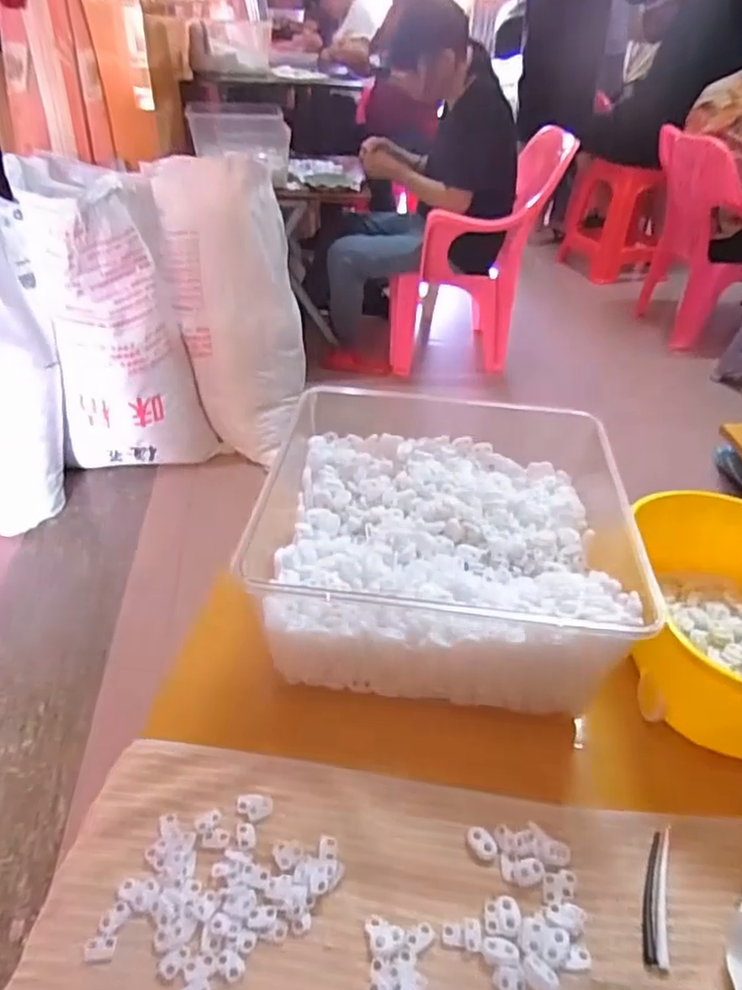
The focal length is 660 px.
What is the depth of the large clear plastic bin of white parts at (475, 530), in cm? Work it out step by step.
Edge pixels: (233, 570), (653, 573)
True span: about 38.0 cm
Span in pixels = sqrt((653 - 233)^2 + (573 - 570)^2) = 420 px
Depth = focal length * true span / span in pixels = 660 * 38.0 / 420 = 59.7 cm
